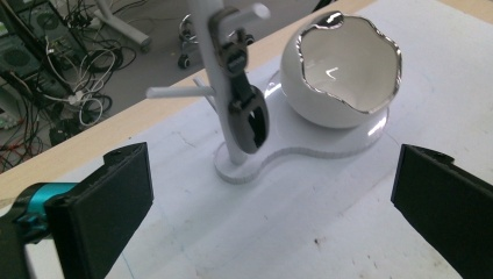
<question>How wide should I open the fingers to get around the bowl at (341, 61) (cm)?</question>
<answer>12.6 centimeters</answer>
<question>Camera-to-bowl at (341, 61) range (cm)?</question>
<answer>32.3 centimeters</answer>
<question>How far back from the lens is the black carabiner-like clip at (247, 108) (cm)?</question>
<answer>20.7 centimeters</answer>
